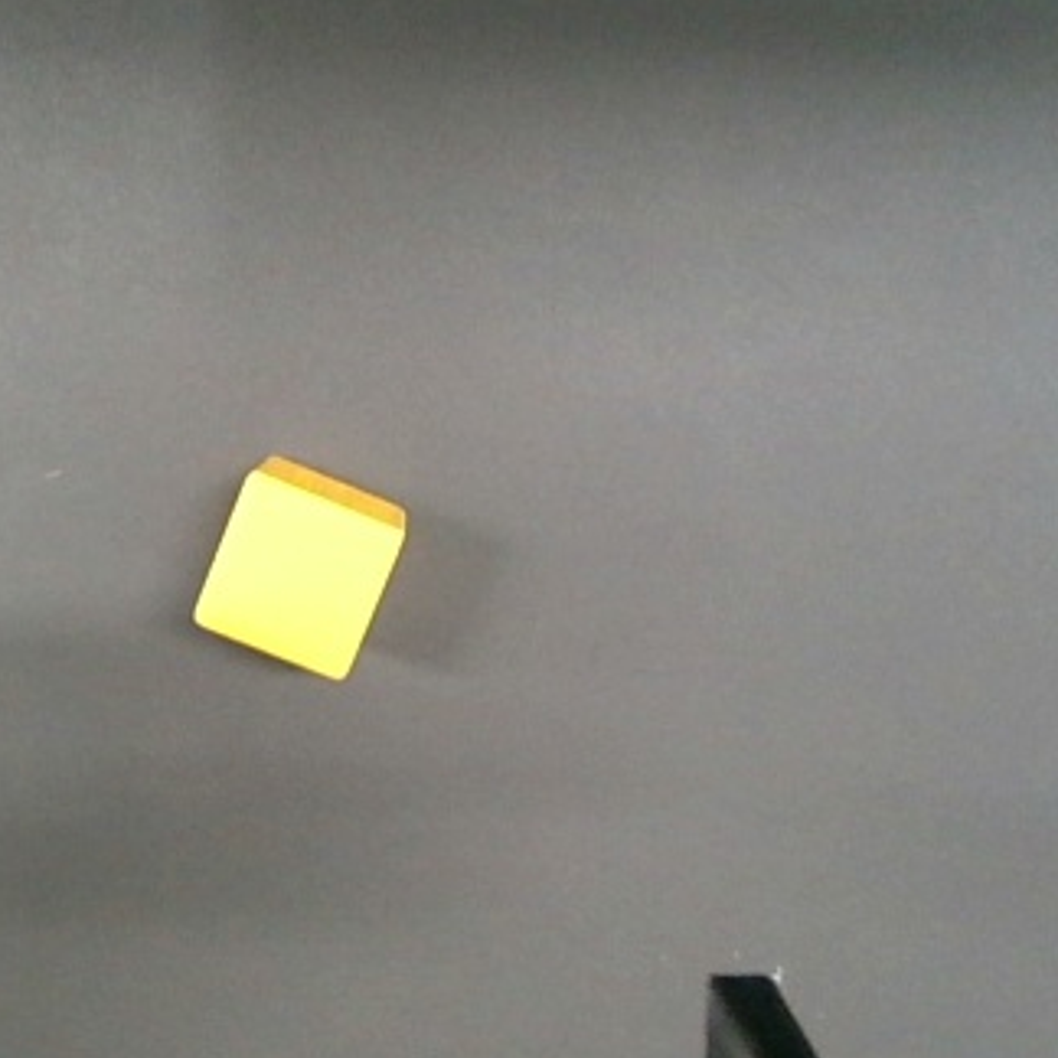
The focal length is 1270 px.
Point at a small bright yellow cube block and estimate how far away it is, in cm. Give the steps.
Pixel: (295, 586)
Edge pixels: (268, 651), (336, 481)
Span in pixels = sqrt((336 - 268)^2 + (651 - 481)^2) = 183 px
Actual span: about 5.6 cm
Depth = focal length * actual span / span in pixels = 1270 * 5.6 / 183 = 38.9 cm
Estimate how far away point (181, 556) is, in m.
0.427
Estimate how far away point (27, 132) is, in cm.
40.4
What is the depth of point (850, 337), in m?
0.412
